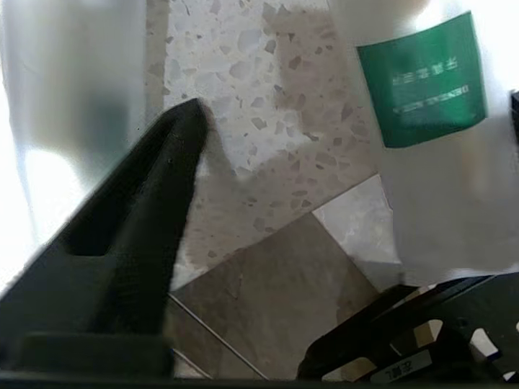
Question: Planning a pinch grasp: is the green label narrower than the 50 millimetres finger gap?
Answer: yes

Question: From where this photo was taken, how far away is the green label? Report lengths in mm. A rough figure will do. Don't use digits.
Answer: one hundred twelve millimetres

